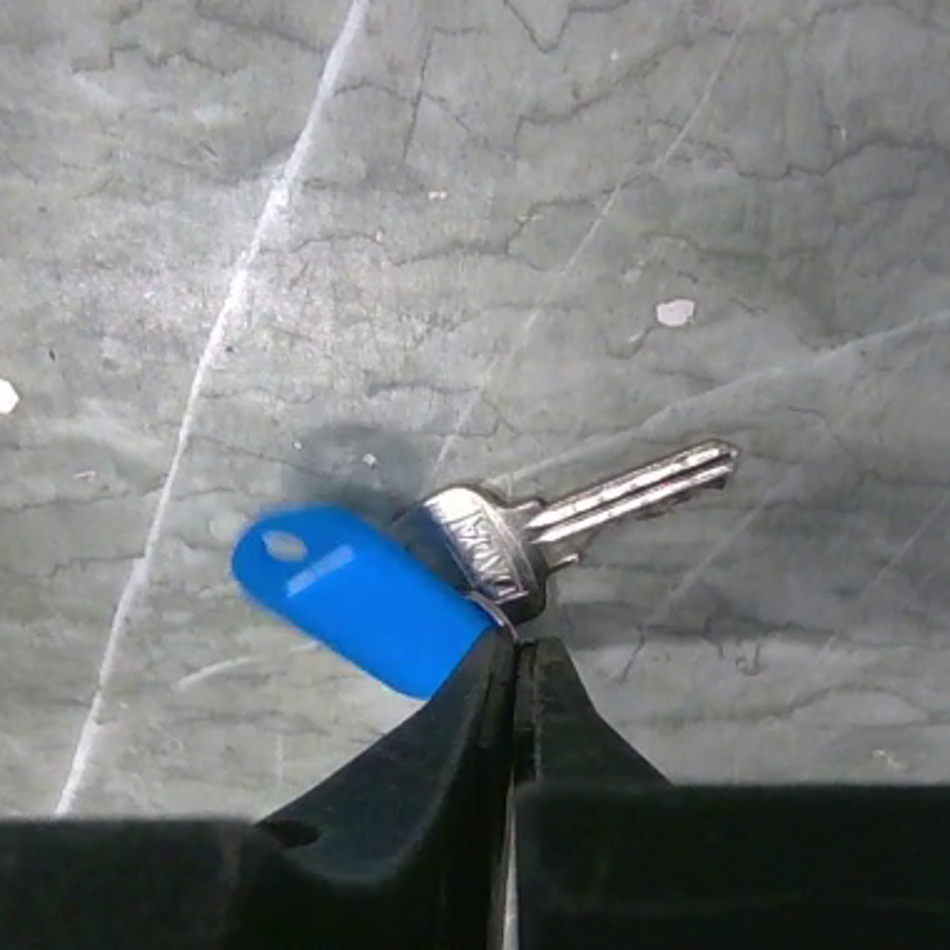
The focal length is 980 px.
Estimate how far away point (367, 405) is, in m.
0.135
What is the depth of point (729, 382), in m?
0.128
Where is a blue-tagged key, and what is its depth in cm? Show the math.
Pixel: (317, 564)
Edge pixels: (325, 645), (394, 541)
Size in the image = √((394 - 325)² + (645 - 541)²) = 125 px
Physical size ≈ 1.9 cm
Depth = focal length · physical size / size in the image = 980 · 1.9 / 125 = 14.9 cm
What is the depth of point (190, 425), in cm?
14.0
